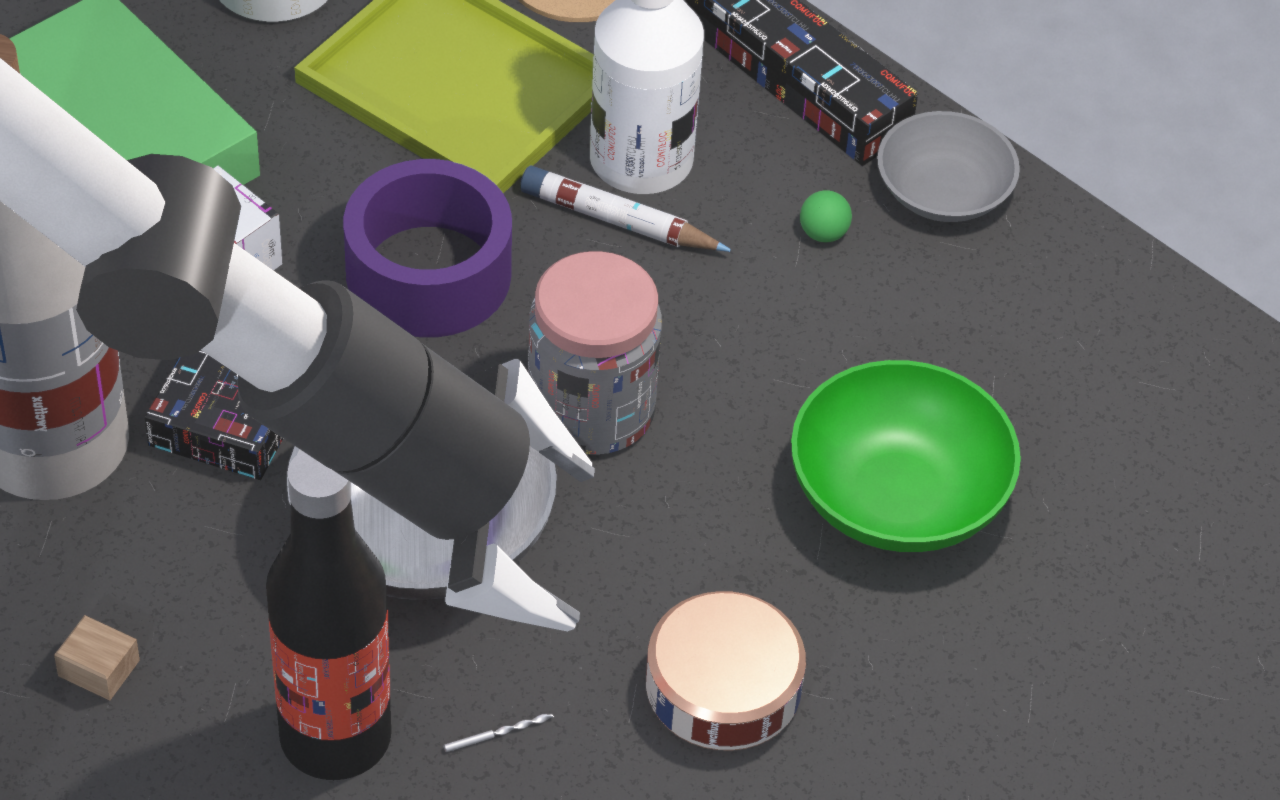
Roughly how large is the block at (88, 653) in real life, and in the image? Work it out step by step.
Physical span ≈ 3.8 cm
Endpoints: (64, 642), (129, 672)
Span in pixels = √((129 - 64)² + (672 - 642)²) = 72 px
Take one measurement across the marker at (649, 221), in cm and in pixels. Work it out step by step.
Physical span ≈ 13.6 cm
Endpoints: (522, 176), (729, 250)
Span in pixels = √((729 - 522)² + (250 - 176)²) = 220 px
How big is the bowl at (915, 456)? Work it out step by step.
Physical span ≈ 12.8 cm
Endpoints: (793, 456), (1019, 456)
Span in pixels = 1019 - 793 = 226 px
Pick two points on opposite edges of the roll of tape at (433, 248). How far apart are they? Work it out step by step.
Physical span ≈ 9.7 cm
Endpoints: (345, 248), (511, 248)
Span in pixels = 511 - 345 = 166 px
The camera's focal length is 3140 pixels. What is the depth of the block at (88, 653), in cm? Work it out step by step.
Depth = focal length · physical span / span in pixels = 3140 · 3.8 / 72 = 165.7 cm
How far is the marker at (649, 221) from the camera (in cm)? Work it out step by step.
Depth = focal length · physical span / span in pixels = 3140 · 13.6 / 220 = 194.1 cm
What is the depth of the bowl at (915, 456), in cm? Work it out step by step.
Depth = focal length · physical span / span in pixels = 3140 · 12.8 / 226 = 177.8 cm
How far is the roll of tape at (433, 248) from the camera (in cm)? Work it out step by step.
Depth = focal length · physical span / span in pixels = 3140 · 9.7 / 166 = 183.5 cm
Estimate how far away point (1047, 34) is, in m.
3.32
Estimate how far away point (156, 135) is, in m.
1.89
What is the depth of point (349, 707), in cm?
161.0
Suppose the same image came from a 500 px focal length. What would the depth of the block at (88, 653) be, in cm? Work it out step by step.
Depth = focal length · physical span / span in pixels = 500 · 3.8 / 72 = 26.4 cm
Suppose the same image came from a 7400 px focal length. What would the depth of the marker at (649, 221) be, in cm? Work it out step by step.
Depth = focal length · physical span / span in pixels = 7400 · 13.6 / 220 = 457.5 cm
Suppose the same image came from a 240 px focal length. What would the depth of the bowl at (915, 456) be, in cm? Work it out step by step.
Depth = focal length · physical span / span in pixels = 240 · 12.8 / 226 = 13.6 cm
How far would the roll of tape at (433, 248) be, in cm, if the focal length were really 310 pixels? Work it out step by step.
Depth = focal length · physical span / span in pixels = 310 · 9.7 / 166 = 18.1 cm
